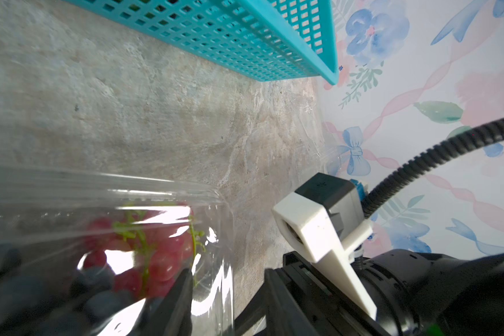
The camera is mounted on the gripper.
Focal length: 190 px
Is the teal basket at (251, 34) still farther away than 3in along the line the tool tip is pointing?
Yes.
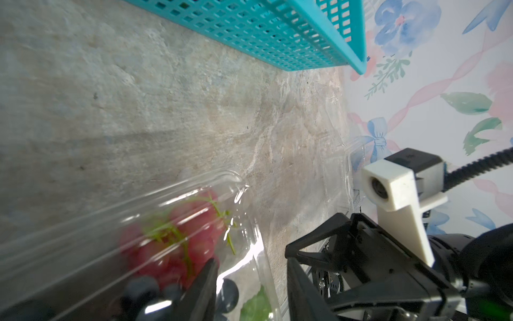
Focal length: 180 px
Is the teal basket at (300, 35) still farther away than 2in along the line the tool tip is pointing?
Yes.
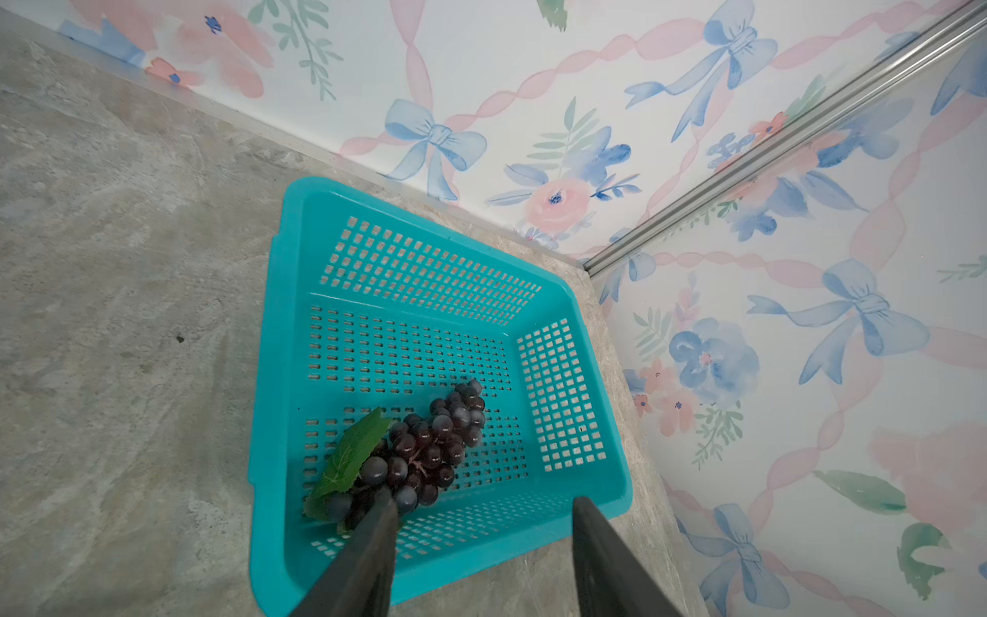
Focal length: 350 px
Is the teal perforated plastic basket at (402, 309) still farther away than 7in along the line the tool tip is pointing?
Yes.
